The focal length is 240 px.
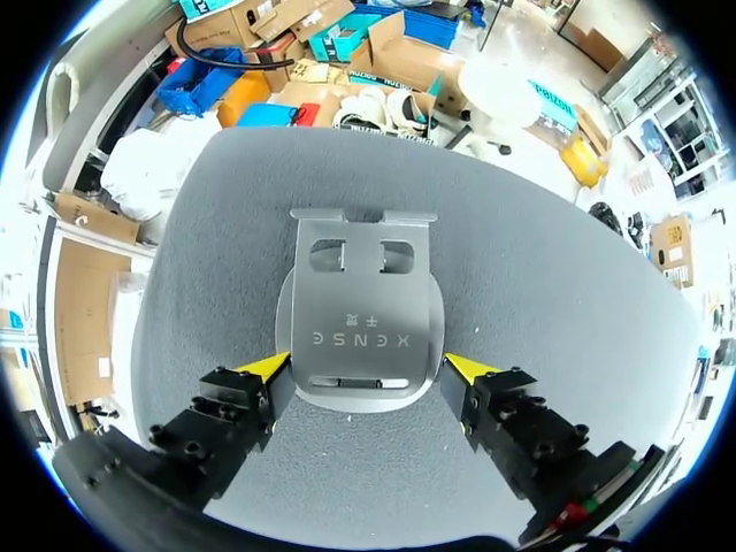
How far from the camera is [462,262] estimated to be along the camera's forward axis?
12.2 centimetres

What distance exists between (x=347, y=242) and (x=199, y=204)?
0.343 ft

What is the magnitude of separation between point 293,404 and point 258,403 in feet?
0.147

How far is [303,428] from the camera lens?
4.18 inches

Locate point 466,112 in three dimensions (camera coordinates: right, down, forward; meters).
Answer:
(0.472, -0.776, 0.941)

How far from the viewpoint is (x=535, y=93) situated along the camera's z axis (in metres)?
0.570

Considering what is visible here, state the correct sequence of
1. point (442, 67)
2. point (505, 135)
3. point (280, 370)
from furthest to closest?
point (505, 135)
point (442, 67)
point (280, 370)

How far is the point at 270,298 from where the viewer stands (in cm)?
11.6

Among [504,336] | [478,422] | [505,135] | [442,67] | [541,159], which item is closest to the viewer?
[478,422]

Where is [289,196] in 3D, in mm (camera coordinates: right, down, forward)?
(-44, -41, 124)

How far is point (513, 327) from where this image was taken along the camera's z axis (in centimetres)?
11.7

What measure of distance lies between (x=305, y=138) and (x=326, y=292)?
0.098 meters

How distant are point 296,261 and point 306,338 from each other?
0.033 metres

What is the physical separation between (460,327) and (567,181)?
149.8cm

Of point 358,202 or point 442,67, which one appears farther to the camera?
point 442,67

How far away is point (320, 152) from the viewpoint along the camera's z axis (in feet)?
0.423

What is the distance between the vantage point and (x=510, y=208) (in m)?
0.128

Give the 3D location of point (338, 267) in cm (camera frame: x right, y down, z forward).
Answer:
(-1.4, -0.1, 10.5)

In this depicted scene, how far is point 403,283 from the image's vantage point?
0.332 feet

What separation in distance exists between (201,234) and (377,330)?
0.381 feet

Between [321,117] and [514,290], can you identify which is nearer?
[514,290]

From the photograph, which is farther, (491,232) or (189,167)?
(189,167)

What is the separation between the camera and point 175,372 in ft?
0.346
